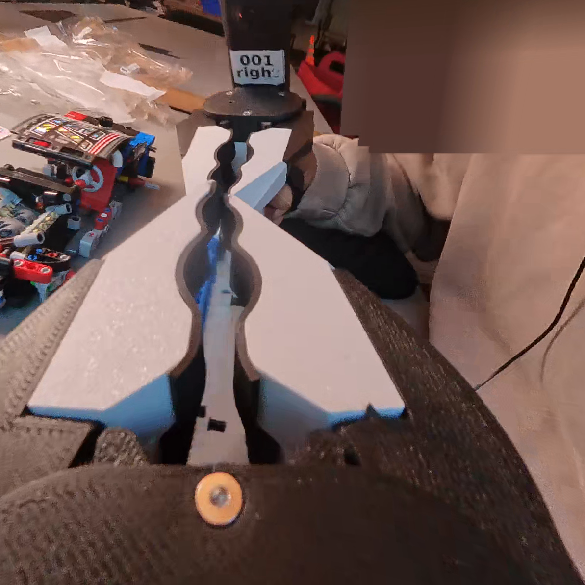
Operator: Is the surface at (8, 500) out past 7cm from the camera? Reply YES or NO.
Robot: NO
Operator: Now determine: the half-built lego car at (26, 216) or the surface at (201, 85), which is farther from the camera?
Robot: the surface at (201, 85)
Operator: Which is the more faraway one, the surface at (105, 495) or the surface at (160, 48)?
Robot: the surface at (160, 48)
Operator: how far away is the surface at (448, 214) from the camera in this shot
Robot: around 37.6cm
